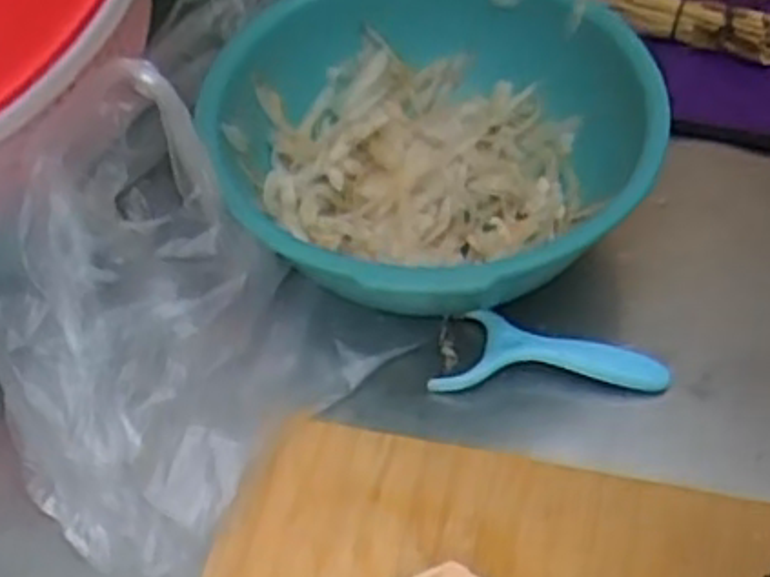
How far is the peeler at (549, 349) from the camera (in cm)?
64.7
